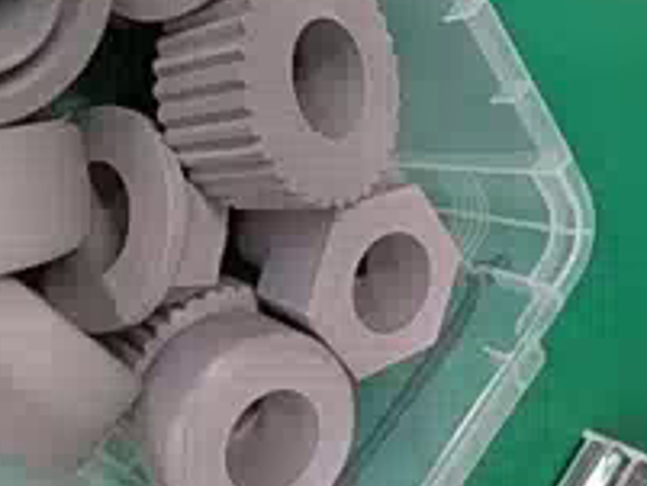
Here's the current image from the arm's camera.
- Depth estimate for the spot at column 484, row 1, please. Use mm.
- 296 millimetres
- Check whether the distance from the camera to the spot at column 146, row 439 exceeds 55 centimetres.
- no
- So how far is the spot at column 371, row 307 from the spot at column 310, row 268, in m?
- 0.07 metres
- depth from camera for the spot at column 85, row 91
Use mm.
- 339 millimetres
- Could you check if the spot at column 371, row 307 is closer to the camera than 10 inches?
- no
